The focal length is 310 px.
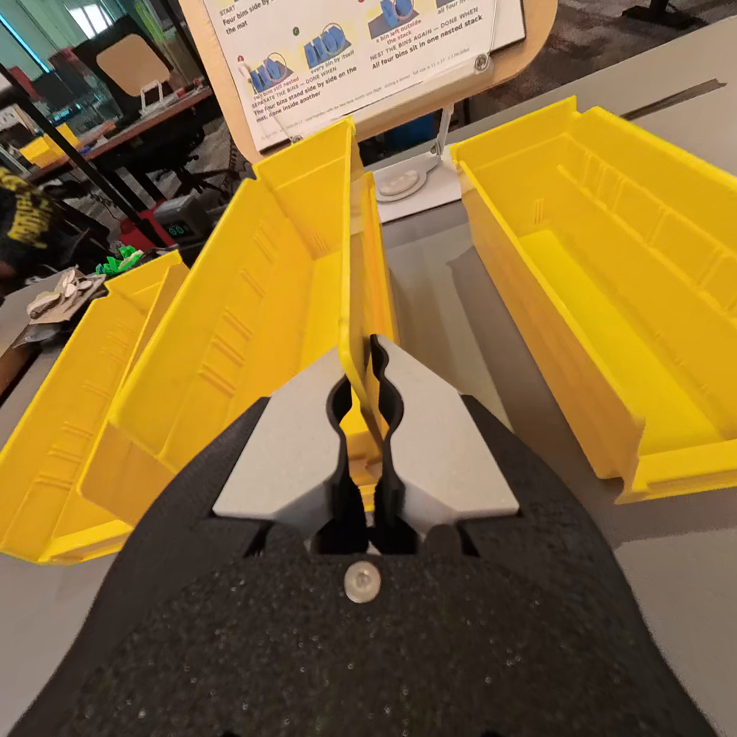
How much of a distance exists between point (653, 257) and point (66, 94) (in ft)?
23.574

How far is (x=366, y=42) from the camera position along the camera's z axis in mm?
303

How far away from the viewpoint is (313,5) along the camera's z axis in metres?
0.298

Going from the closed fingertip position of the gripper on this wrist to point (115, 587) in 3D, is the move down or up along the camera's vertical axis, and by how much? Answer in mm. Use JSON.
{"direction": "down", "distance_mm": 52}

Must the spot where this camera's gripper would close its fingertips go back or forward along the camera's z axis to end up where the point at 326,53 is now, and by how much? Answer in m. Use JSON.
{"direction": "forward", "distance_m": 0.158}

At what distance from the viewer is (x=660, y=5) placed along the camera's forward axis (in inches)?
69.51

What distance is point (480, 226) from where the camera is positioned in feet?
0.874

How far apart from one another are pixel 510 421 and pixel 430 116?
7.567 feet

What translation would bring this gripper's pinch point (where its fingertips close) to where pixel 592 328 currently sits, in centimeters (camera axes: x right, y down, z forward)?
(17.9, -1.7, 9.4)

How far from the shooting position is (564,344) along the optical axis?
0.161 m

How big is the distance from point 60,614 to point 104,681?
1.165 ft

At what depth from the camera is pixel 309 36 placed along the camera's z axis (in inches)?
12.08

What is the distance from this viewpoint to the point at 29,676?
23.8 centimetres

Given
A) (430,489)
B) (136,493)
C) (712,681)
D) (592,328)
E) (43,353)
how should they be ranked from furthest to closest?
1. (43,353)
2. (592,328)
3. (136,493)
4. (712,681)
5. (430,489)

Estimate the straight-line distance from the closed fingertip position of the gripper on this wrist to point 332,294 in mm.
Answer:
167

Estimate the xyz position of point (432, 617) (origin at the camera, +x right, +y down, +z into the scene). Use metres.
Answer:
(0.009, 0.037, 0.046)

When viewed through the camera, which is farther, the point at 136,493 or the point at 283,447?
the point at 136,493

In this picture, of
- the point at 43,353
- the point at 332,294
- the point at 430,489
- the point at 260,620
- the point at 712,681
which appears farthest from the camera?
the point at 43,353

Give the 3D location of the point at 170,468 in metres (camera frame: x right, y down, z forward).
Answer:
(-0.089, 0.045, 0.139)

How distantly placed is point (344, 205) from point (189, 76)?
12.505 ft

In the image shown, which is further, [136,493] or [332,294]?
[332,294]

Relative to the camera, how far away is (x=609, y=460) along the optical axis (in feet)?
0.520

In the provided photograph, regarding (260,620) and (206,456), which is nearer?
(260,620)

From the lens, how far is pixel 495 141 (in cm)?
27.5

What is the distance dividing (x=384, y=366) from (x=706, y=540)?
199mm

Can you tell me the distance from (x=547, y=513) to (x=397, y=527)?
0.561 ft

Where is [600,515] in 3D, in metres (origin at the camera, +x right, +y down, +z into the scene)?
(0.136, 0.086, 0.181)
